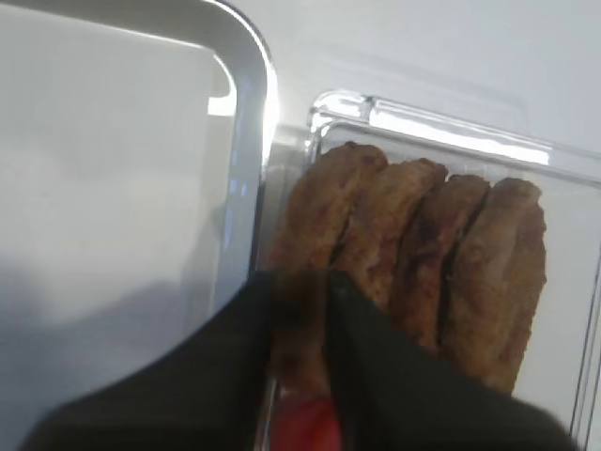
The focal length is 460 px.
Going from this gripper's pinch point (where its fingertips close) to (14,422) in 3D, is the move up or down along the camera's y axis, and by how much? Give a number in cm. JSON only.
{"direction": "down", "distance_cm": 5.1}

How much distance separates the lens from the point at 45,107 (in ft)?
0.544

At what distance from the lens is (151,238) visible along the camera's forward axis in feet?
0.584

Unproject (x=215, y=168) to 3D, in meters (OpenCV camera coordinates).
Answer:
(-0.035, -0.017, 0.184)

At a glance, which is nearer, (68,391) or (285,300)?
(285,300)

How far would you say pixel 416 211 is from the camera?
152 mm

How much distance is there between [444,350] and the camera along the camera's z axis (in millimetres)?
147

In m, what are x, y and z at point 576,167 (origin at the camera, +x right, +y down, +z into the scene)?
(0.141, -0.023, 0.240)

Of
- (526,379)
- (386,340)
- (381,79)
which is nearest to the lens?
(386,340)

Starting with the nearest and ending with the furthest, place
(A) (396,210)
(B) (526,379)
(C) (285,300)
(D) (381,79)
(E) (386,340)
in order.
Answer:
(E) (386,340)
(C) (285,300)
(A) (396,210)
(D) (381,79)
(B) (526,379)

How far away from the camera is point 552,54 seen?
23.1 centimetres

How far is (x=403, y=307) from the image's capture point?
144 mm

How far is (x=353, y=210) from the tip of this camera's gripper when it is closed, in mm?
32

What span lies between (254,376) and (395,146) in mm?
145

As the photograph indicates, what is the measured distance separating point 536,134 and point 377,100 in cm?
8.9

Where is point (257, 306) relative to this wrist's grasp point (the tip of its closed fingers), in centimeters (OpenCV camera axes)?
(-0.9, -0.5, -2.7)

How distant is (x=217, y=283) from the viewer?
18.6cm

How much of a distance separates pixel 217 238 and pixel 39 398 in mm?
86

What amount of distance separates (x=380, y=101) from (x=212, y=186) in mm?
81

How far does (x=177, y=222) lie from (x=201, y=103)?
48mm

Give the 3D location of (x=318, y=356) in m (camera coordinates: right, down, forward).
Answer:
(0.004, 0.039, 0.123)

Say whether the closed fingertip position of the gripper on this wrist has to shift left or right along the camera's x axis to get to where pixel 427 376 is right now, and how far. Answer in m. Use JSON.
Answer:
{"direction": "right", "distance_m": 0.019}

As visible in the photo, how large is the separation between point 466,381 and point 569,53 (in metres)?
0.225

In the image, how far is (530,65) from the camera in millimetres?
227

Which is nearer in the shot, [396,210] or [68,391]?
[396,210]

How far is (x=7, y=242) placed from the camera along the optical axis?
16.4 centimetres

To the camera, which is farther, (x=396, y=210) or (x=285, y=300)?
(x=396, y=210)
